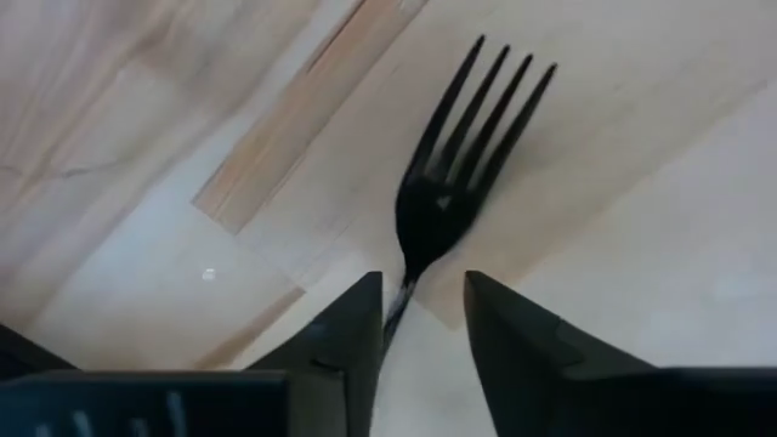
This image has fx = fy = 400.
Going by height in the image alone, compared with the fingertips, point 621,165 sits higher.
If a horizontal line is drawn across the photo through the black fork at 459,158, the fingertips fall below it.
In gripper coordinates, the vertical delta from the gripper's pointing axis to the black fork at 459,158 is 0.035 meters up.
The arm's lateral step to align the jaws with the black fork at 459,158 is 0.009 meters to the right.
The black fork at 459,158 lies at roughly 0.108 meters from the camera.
